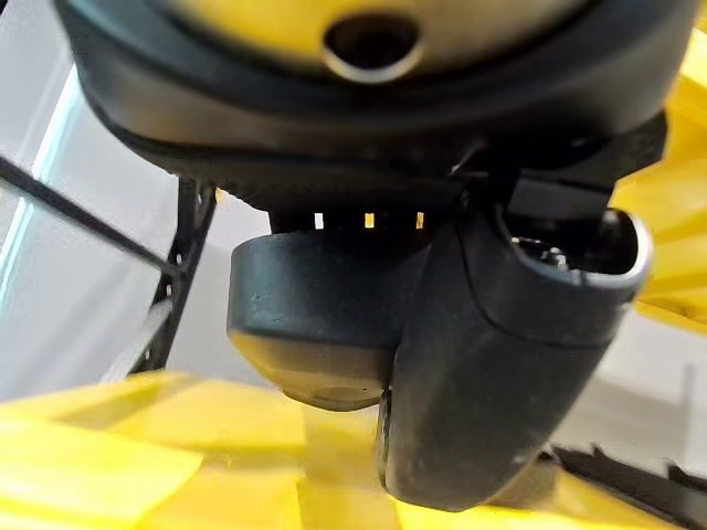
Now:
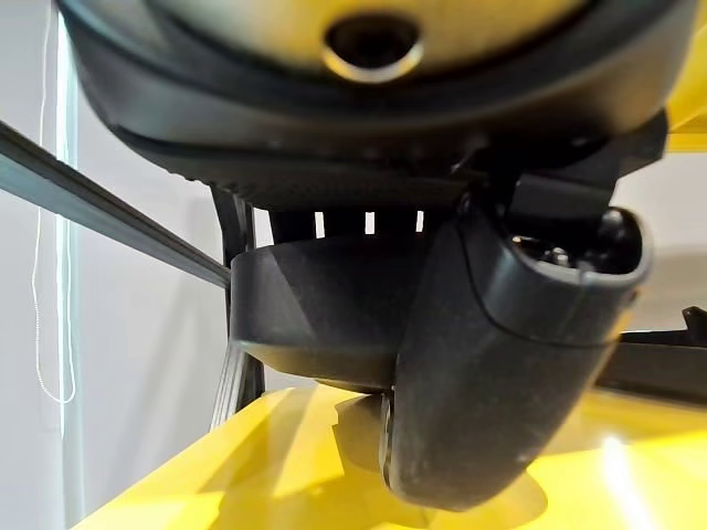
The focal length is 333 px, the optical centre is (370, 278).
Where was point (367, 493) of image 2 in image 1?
[136, 451]
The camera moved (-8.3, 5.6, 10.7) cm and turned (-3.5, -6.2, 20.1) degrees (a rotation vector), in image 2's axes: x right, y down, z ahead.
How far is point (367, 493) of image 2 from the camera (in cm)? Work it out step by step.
In image 1: (136, 451)
Lens distortion: small
Without the rotation = (136, 451) rotated by (3.5, 6.2, -20.1) degrees = (254, 475)
Disparity in x = 254 - 367 = -113 px
Pixels from centre = 254 - 370 = -116 px
Depth = (focal length × move right - pixels from centre × move ahead) / disparity = (333 × (-8.3) - (-116) × 10.7) / (-113) = (-2763.9 - (-1241.2)) / (-113) = -1522.7 / (-113) = 13.5 cm
